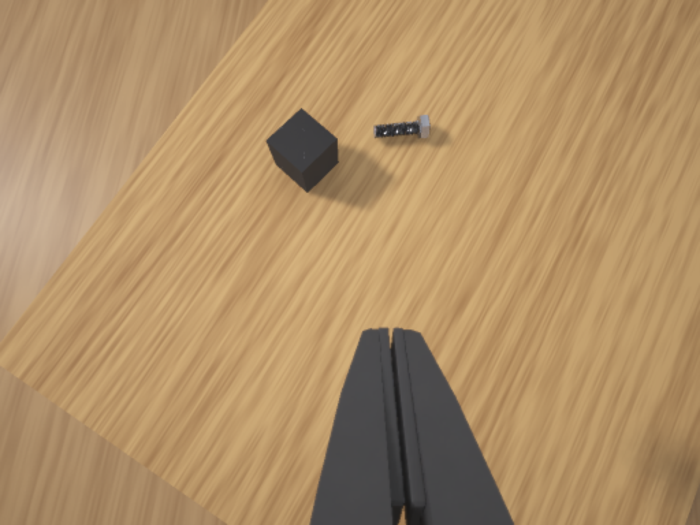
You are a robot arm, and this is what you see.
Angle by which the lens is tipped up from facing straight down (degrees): 12°
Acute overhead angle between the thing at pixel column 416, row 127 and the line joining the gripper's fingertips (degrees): 8°
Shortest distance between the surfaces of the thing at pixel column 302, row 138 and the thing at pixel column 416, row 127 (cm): 2.5 centimetres
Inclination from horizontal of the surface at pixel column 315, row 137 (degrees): 0°
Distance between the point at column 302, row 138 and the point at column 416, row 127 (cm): 6.8 centimetres
